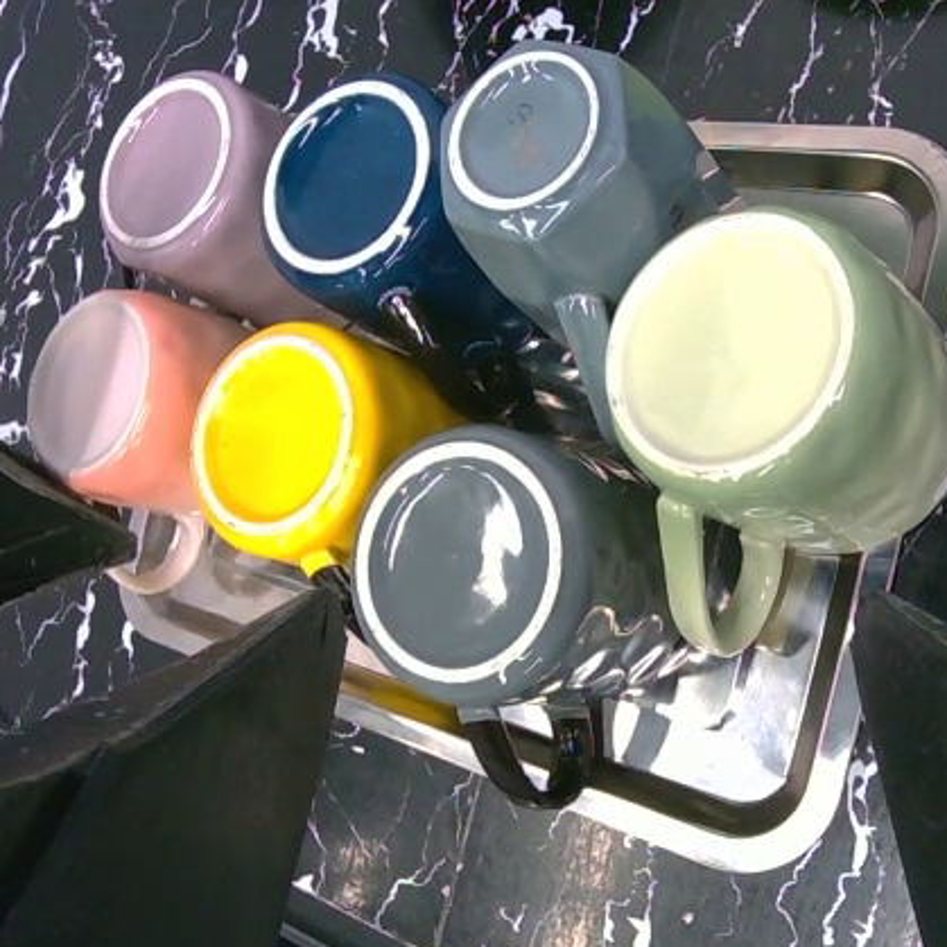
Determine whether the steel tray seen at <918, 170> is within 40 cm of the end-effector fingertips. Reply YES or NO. YES
